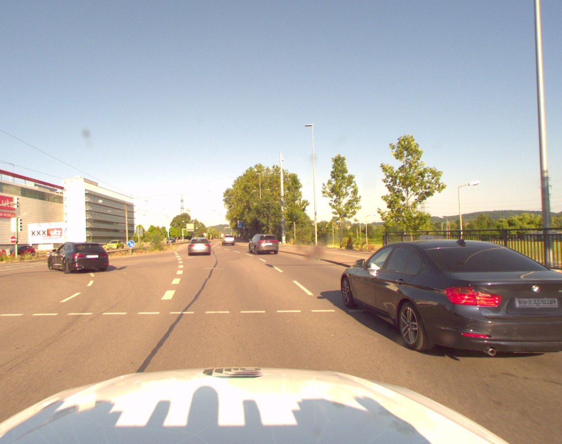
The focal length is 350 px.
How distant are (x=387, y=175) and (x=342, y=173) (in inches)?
427

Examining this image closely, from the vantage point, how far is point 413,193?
22313 millimetres

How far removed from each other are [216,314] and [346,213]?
27.1 m

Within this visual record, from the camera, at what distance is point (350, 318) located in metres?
6.56

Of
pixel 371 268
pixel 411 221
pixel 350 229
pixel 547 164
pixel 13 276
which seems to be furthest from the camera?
pixel 350 229

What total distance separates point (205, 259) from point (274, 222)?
37055mm

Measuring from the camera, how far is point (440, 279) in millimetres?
4527

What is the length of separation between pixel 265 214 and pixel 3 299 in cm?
5105

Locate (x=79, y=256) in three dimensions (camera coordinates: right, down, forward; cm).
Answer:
(-865, 148, 1405)

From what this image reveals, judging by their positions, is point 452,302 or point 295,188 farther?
point 295,188

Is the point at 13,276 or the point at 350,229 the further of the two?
the point at 350,229

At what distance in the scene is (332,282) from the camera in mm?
11392

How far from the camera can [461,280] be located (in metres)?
4.20

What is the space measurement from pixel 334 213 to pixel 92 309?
2750cm

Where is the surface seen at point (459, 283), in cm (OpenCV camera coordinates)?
(188, 67, 414)

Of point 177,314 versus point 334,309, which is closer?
point 177,314

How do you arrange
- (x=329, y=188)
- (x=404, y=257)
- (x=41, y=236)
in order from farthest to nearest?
1. (x=41, y=236)
2. (x=329, y=188)
3. (x=404, y=257)

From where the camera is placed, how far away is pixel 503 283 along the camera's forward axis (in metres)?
3.89

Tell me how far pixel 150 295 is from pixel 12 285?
248 inches

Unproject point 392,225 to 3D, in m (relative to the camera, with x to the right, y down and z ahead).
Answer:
(6.28, 0.22, 21.88)

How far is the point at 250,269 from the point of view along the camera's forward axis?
15896 mm

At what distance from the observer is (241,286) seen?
35.1ft

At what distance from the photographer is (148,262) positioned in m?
20.7
